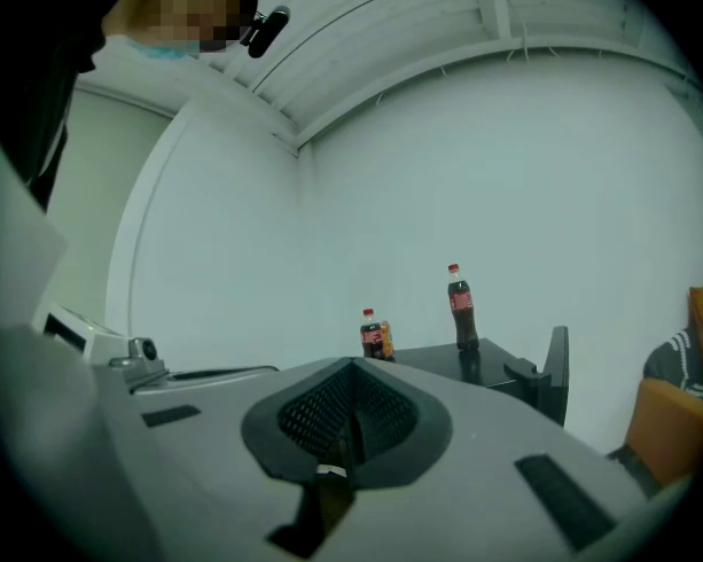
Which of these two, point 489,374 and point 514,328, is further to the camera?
point 514,328

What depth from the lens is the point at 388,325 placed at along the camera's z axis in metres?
0.532

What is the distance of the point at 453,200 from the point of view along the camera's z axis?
73.5cm

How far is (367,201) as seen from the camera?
1.003 metres

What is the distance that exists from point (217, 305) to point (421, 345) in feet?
3.178

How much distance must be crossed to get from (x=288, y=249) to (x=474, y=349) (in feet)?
3.553

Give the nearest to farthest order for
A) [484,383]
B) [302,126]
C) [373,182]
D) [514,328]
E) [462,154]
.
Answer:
[484,383], [514,328], [462,154], [373,182], [302,126]

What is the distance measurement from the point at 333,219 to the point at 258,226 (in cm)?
48.0

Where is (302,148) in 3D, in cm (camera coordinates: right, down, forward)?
(-46.3, -122.0, 133.1)

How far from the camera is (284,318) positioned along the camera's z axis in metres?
0.952

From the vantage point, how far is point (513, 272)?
0.580 m

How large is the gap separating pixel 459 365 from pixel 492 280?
0.523 metres

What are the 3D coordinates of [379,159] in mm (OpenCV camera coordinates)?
(177, -789, 979)

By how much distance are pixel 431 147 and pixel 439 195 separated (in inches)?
13.24

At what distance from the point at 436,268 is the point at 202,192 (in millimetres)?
1246

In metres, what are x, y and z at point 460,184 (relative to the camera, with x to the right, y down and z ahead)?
(0.550, -0.488, 0.715)

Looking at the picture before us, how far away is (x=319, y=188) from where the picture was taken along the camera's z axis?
1.236 m

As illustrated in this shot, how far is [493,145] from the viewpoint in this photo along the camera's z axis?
601mm

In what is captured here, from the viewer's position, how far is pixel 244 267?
822 mm

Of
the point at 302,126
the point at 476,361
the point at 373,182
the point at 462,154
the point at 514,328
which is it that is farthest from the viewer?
the point at 302,126

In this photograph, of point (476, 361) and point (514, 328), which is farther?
point (514, 328)

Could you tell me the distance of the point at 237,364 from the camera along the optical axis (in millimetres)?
676

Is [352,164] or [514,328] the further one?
[352,164]
